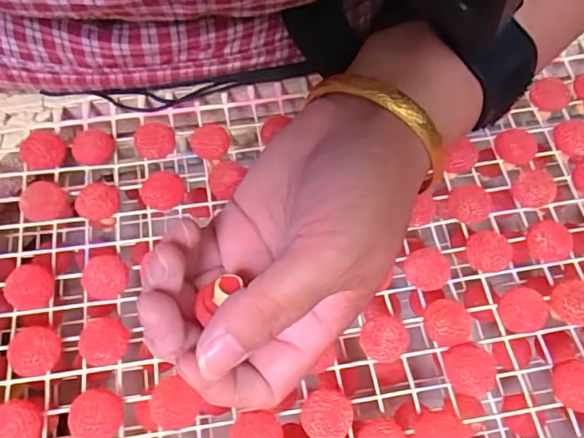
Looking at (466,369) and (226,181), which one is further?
(226,181)

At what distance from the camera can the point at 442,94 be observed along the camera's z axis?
210mm

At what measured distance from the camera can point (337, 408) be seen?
0.22 m

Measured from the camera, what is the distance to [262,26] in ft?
0.88

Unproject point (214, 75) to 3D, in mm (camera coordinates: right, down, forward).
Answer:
(-44, -81, 290)

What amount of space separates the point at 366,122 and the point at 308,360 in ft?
0.32

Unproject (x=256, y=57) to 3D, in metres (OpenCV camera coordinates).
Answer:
(-0.020, -0.090, 0.287)

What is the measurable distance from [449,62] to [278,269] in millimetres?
113

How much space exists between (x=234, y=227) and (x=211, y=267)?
21 mm

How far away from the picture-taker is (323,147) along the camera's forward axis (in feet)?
0.65

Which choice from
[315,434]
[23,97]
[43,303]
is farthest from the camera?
[23,97]

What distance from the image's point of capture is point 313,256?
0.577ft

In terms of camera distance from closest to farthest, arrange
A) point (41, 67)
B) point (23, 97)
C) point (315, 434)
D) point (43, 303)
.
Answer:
point (315, 434)
point (43, 303)
point (41, 67)
point (23, 97)

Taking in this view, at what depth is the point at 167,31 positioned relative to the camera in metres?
0.26

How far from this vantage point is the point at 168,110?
0.30 m

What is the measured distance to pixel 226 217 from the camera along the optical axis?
22.9 cm

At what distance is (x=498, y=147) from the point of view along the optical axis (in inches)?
11.23

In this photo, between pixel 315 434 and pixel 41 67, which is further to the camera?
pixel 41 67

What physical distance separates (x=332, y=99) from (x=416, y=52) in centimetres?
4.2

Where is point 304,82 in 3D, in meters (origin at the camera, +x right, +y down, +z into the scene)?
(0.007, -0.082, 0.308)

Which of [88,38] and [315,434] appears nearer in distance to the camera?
[315,434]

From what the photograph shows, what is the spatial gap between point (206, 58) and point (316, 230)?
14.7 cm

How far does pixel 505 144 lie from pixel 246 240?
15.7 centimetres
